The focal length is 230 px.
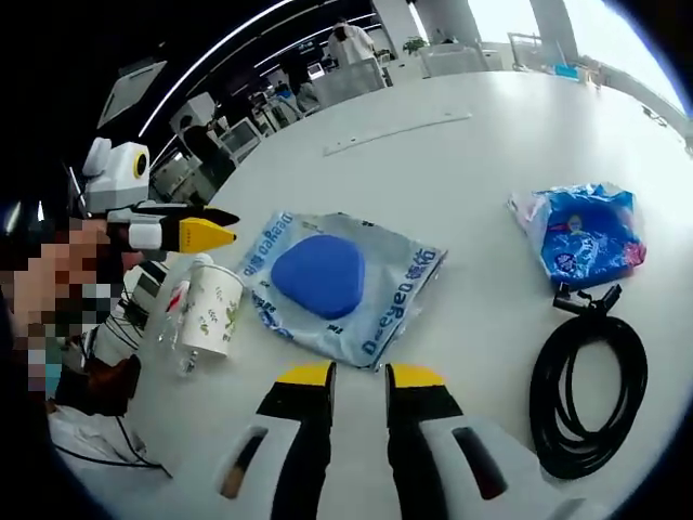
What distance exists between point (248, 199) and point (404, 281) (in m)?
0.41

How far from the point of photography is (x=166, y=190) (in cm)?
327.6

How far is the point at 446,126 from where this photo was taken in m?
0.32

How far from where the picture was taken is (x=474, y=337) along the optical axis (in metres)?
0.13

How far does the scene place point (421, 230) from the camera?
0.20 metres

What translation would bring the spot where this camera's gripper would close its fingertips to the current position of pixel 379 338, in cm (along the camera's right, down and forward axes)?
(0.4, -0.7, 1.5)

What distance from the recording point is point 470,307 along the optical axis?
14.3cm

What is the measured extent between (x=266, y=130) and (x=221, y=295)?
11.629ft

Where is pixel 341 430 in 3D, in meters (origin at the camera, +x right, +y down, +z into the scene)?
(-0.010, 0.111, 0.123)

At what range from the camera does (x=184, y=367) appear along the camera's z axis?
0.615 feet

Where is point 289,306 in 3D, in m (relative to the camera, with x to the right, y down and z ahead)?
(-0.061, 0.038, 0.202)

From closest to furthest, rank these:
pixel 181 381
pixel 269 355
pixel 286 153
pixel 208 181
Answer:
pixel 269 355, pixel 181 381, pixel 286 153, pixel 208 181

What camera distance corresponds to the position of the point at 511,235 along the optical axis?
6.29 inches

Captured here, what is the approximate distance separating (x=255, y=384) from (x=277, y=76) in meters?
4.00

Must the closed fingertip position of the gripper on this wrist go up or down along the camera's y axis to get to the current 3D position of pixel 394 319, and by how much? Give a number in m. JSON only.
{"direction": "up", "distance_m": 0.020}

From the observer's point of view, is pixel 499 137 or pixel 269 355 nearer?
pixel 269 355

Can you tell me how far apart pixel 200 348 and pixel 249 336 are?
0.05 metres

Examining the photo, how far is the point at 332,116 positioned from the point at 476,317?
0.75m

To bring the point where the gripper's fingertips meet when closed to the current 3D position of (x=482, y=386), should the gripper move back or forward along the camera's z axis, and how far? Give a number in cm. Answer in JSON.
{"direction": "back", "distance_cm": 1.9}

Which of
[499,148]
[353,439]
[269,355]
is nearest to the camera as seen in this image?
[353,439]

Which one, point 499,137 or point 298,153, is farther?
point 298,153

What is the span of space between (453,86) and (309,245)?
67.9 centimetres

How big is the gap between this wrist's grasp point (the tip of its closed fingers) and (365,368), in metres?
0.03

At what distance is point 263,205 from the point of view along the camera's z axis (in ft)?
1.25

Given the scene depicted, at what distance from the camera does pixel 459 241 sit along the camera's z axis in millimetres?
179

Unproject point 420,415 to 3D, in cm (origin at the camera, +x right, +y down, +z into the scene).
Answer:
(2.2, 5.3, 6.5)

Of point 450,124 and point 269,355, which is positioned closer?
point 269,355
